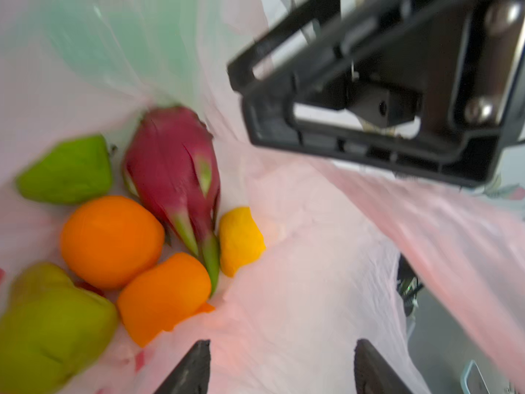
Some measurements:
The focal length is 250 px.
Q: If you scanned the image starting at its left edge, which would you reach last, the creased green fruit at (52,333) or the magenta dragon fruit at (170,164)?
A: The magenta dragon fruit.
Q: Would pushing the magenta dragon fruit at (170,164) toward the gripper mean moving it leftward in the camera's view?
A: No.
